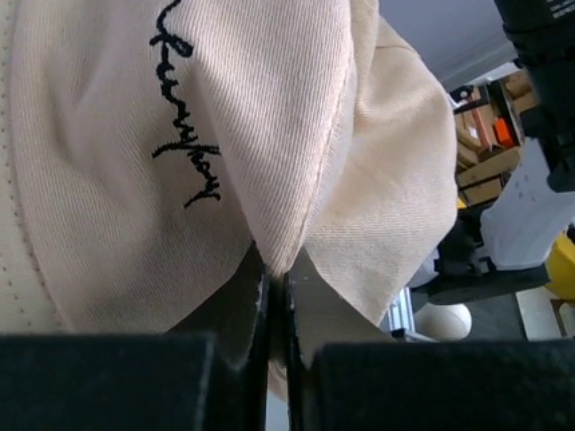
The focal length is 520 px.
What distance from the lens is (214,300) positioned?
97mm

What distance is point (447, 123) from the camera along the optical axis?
164 mm

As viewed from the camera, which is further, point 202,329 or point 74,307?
point 74,307

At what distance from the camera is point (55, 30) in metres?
0.13

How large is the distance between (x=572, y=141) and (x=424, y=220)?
245 mm

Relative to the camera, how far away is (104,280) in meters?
0.13

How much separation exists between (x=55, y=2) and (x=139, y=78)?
36mm

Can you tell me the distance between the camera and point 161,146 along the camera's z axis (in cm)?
11.9

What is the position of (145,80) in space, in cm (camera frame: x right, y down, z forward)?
(-3.2, -3.0, 11.4)

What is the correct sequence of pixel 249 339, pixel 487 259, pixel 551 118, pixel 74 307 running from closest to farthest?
pixel 249 339 → pixel 74 307 → pixel 551 118 → pixel 487 259

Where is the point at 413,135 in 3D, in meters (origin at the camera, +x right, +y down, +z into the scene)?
(0.038, -0.024, 0.158)

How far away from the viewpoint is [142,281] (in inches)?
5.18

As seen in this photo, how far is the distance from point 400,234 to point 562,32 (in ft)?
0.70

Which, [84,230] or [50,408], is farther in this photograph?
[84,230]

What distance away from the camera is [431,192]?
0.16 metres

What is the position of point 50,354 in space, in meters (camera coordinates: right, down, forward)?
(-0.016, 0.009, 0.035)

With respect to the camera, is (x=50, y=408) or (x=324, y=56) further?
(x=324, y=56)

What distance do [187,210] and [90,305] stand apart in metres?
0.04

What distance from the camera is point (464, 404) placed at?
0.107 ft

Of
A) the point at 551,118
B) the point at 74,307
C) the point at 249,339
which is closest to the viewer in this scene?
the point at 249,339

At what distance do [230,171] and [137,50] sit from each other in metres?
0.04

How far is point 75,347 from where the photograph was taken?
35 millimetres
